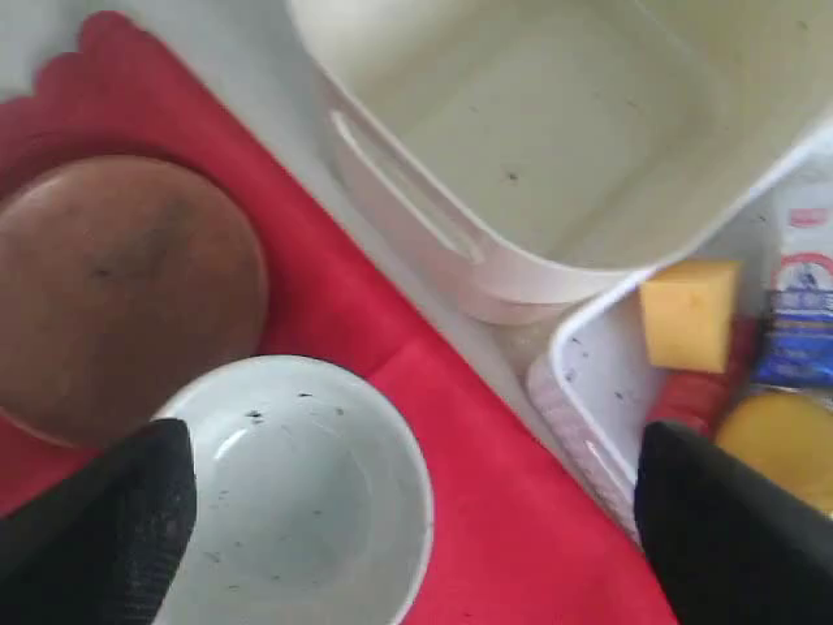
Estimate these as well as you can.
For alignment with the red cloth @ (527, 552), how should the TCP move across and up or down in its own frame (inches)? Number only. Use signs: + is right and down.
[2.2, 6.1]
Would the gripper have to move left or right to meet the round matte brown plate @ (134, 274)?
left
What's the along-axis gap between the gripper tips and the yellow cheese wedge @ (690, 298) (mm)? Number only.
175
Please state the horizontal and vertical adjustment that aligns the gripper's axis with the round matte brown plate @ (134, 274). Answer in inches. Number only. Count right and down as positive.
[-5.6, 1.4]
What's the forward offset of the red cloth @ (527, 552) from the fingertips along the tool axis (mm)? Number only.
145
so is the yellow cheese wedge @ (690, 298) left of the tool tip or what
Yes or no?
No.
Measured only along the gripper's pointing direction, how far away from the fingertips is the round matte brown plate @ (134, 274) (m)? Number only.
0.212
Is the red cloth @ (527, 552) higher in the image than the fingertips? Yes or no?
No.
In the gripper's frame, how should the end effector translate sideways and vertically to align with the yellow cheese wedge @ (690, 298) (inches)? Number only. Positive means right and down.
[5.0, 1.4]
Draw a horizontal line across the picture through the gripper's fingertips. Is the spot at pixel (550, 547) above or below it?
Below.
